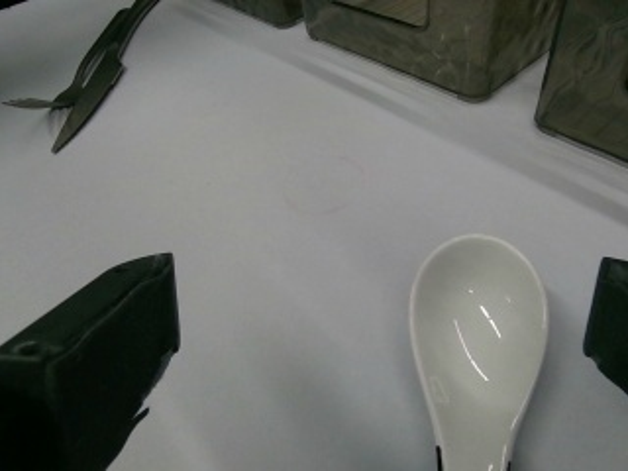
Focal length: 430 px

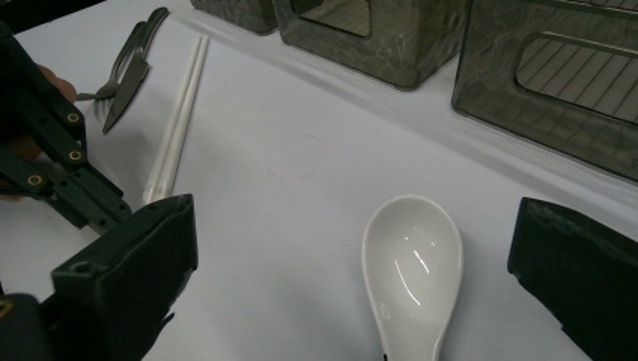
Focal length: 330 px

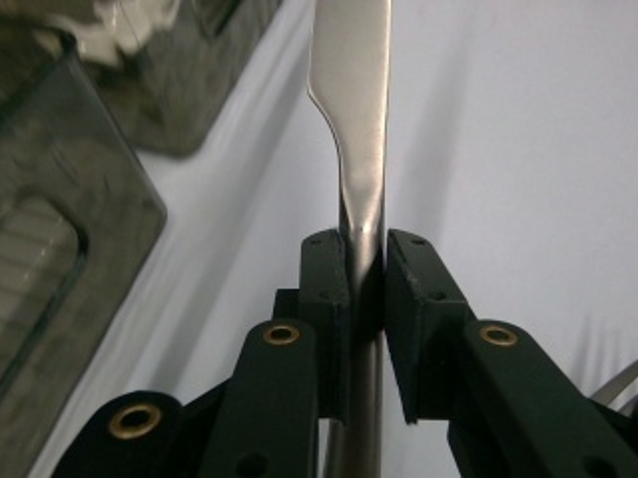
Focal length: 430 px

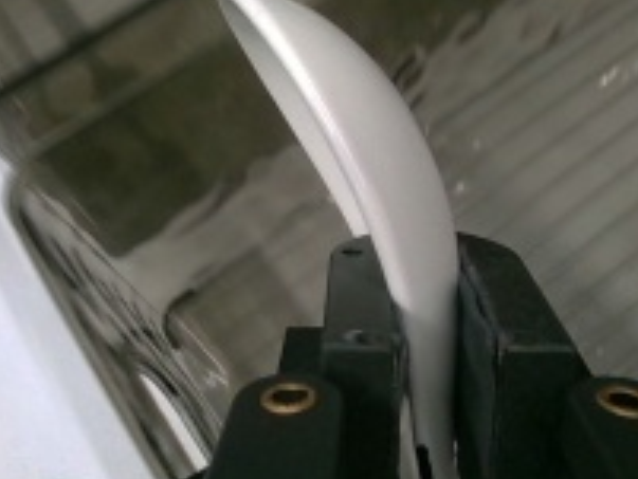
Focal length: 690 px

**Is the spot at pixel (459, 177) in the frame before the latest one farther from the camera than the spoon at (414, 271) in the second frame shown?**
Yes.

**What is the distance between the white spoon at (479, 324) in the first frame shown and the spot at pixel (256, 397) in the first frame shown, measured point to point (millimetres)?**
79 millimeters.

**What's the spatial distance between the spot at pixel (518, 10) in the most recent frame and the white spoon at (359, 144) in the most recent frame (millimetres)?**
132 millimeters.

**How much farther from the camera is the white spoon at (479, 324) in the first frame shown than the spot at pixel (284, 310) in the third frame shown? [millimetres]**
56 millimeters.

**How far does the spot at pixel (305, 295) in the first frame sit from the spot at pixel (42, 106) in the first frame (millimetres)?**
252 millimeters.

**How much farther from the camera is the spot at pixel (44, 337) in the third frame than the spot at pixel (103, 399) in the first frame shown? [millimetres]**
55 millimeters.

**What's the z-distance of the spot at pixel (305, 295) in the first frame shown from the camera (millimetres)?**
167 millimeters.

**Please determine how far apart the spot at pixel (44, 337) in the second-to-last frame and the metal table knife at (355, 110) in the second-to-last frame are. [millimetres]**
104 millimeters.

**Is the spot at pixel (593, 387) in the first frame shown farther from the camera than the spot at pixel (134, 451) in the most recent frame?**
No.

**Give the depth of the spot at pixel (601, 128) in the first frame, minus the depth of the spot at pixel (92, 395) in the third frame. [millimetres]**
36 millimeters.

